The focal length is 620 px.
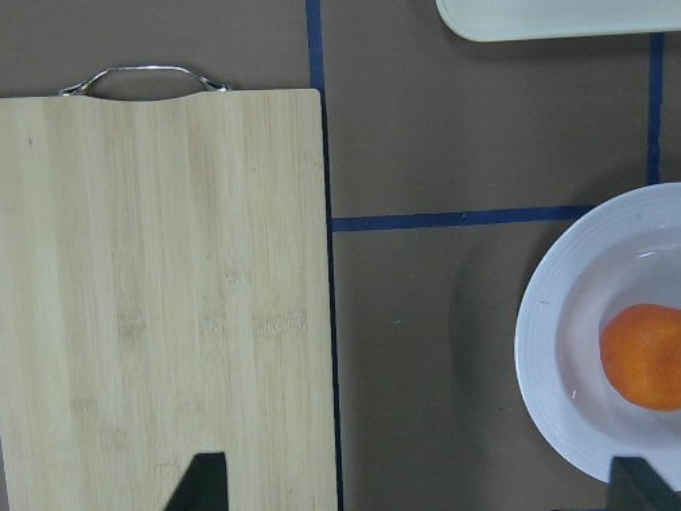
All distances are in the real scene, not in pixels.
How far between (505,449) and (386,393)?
0.103 m

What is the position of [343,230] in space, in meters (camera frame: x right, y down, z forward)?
(0.002, -0.018, 0.447)

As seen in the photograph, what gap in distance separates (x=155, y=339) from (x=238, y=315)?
0.203 feet

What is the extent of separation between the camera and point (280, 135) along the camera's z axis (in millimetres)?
429

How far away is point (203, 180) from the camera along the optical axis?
1.416 feet

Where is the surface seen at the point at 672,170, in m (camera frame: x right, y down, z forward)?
(0.241, -0.062, 0.447)

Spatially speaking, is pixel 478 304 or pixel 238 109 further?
pixel 478 304

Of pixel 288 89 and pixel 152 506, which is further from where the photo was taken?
pixel 152 506

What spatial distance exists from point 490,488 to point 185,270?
28.4 centimetres

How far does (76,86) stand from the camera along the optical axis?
1.413 feet

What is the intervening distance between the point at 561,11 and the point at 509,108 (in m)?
0.073

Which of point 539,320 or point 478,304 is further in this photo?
point 478,304

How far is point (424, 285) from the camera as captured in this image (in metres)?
0.454

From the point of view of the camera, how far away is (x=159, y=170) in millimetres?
431

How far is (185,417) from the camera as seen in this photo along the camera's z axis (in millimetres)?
454

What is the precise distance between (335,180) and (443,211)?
0.080 metres

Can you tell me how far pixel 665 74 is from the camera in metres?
0.437

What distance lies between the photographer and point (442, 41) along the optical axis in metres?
0.431

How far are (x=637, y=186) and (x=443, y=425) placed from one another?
22.7 centimetres

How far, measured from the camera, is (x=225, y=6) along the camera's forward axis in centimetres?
42.7

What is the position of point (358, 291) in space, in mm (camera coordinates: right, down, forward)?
(13, 26, 453)
